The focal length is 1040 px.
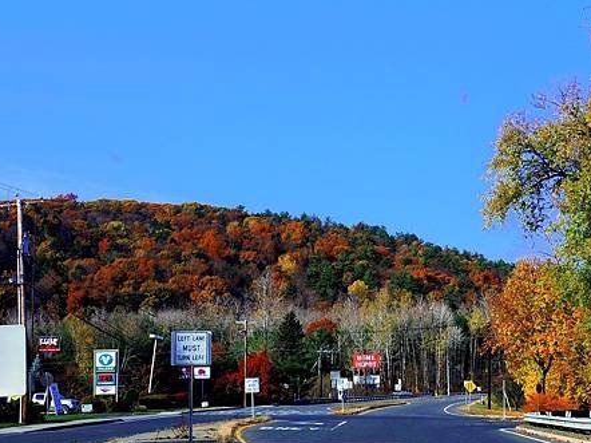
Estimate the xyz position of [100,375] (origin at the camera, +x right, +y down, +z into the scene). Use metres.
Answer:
(-14.78, 11.68, 78.96)

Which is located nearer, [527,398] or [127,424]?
[127,424]

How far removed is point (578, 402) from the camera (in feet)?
200

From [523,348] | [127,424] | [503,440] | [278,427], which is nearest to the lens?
[503,440]

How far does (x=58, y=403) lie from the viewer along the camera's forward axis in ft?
252

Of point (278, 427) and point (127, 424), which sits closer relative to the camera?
point (278, 427)

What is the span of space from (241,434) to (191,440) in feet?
32.4

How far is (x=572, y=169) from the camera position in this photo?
32.7 metres

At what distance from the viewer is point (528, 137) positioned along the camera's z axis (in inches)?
1304

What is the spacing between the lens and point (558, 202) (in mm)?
33070

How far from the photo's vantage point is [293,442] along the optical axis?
104 ft

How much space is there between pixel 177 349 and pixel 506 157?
13.4m

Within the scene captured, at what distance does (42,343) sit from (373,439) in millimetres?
49355

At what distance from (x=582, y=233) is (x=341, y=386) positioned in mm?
45970

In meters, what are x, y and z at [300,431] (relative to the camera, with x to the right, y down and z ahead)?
(0.18, 8.21, 40.70)

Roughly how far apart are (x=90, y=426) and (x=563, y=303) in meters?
27.8

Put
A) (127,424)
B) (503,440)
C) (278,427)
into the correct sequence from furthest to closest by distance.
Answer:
1. (127,424)
2. (278,427)
3. (503,440)

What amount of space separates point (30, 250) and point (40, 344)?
77.5ft

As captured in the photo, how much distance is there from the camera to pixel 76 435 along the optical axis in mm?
41718

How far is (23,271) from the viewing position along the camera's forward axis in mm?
53786

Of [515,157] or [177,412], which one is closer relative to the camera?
[515,157]

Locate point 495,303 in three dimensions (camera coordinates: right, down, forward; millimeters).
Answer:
(14006, 5714, 72819)

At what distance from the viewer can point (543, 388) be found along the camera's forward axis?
71.2 metres
